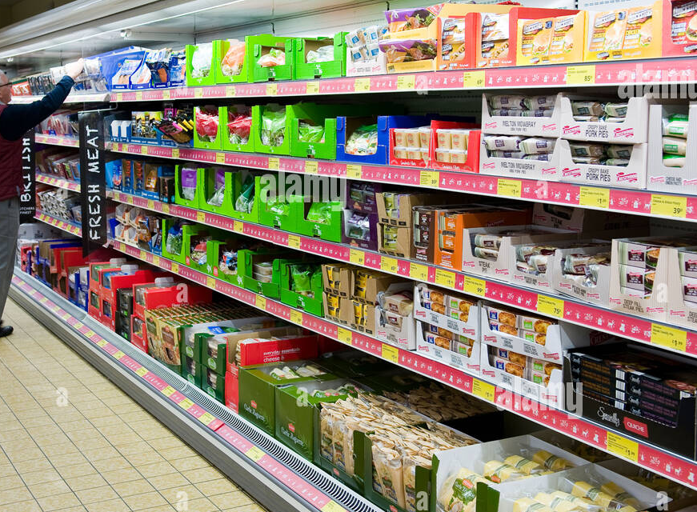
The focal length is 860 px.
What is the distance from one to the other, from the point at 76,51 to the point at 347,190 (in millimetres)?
4658

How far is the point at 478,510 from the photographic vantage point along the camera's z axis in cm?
267

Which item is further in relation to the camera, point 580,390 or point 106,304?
point 106,304

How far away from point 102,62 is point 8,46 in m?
2.40

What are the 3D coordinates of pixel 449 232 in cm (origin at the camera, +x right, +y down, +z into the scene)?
(35, -8, 305)

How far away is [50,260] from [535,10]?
5.75 metres

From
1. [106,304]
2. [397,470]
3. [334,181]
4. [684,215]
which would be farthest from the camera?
[106,304]

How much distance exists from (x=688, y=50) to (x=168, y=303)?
3.93 m

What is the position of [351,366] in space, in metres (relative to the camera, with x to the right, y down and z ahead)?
(0.01, 0.54, 4.21)

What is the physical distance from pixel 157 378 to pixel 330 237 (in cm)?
171

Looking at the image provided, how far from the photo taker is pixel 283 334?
4626 millimetres

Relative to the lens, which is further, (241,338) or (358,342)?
(241,338)

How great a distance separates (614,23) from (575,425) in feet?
3.72

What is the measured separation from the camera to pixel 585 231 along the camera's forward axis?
2910mm

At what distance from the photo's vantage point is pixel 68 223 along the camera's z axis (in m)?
7.27

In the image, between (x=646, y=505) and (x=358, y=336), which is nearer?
(x=646, y=505)

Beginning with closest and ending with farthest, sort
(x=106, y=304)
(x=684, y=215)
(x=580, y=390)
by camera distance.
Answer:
(x=684, y=215) < (x=580, y=390) < (x=106, y=304)

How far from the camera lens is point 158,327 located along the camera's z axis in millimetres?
5116

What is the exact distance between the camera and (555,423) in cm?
261

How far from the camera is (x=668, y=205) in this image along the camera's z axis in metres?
2.20

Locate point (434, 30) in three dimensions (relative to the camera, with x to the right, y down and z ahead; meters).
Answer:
(0.30, -0.78, 2.97)

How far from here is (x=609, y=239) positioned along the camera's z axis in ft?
9.39

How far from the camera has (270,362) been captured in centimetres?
431
